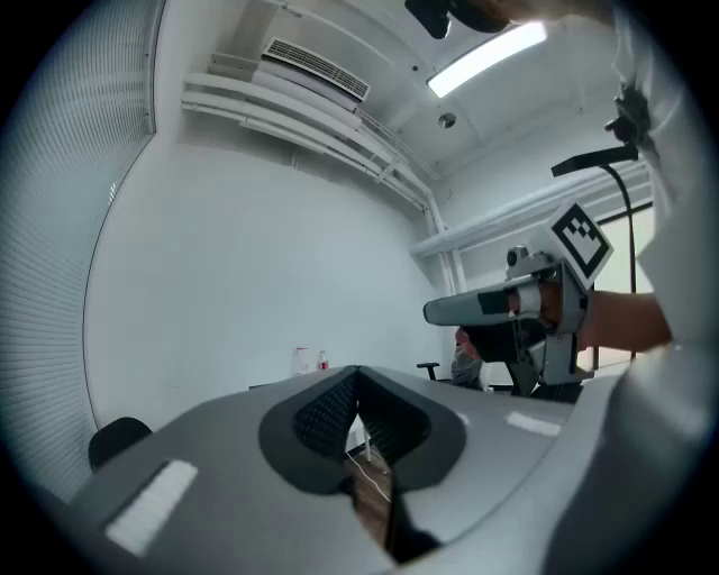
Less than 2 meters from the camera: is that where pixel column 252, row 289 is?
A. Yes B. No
A
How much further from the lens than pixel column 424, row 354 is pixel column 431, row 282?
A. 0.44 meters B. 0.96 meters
A
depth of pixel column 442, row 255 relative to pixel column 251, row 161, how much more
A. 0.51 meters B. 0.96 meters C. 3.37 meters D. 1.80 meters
B
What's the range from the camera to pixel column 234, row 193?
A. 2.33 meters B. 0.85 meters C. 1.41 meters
B
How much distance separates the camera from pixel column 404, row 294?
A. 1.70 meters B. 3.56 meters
A
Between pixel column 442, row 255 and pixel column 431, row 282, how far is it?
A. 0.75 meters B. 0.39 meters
B
